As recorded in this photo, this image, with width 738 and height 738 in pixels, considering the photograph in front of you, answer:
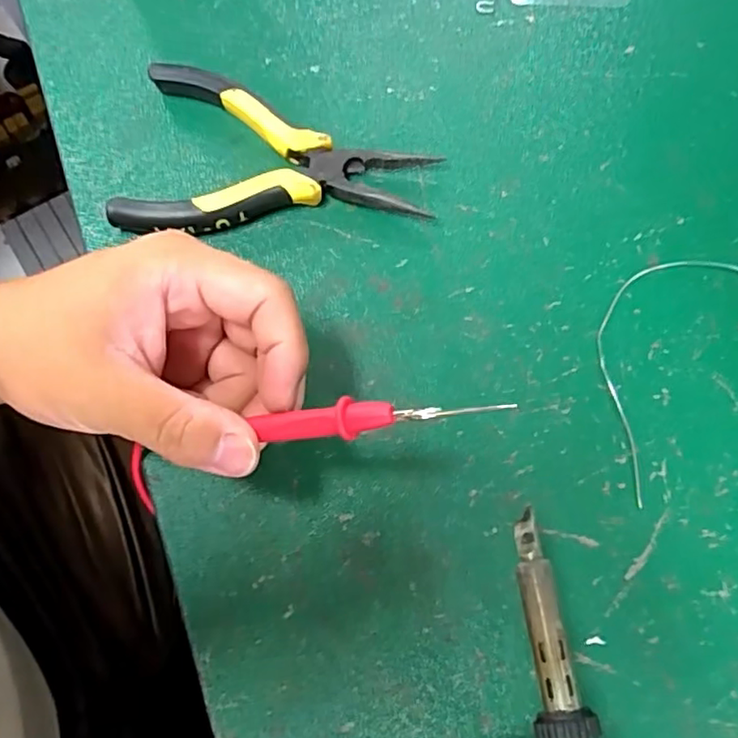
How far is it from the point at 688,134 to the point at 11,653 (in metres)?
0.48

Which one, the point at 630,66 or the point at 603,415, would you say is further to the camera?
the point at 630,66

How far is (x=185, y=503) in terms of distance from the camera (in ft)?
0.88

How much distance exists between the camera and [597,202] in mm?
308

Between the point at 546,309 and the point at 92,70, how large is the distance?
26.3cm

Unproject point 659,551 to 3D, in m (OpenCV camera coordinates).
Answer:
(0.125, 0.078, 0.262)

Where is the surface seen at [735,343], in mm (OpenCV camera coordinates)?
(174, -12, 287)

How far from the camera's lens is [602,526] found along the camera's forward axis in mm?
265

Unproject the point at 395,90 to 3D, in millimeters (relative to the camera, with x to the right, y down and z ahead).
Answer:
(15, -147, 324)

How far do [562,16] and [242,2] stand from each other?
17.7 cm

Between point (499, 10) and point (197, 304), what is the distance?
24.8cm

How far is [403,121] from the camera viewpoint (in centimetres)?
32.0

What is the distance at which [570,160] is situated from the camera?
31.4cm

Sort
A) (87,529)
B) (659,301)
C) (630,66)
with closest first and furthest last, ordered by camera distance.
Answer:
(659,301)
(630,66)
(87,529)

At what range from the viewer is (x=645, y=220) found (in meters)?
0.30

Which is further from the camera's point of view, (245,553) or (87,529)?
(87,529)

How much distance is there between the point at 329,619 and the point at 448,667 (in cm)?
5.2

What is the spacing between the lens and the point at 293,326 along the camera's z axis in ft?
0.72

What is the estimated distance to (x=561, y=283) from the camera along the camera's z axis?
0.29 metres

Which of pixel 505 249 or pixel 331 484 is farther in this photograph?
pixel 505 249

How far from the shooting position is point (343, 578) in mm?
259

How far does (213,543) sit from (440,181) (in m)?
0.20

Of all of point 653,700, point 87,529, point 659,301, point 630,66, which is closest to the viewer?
point 653,700
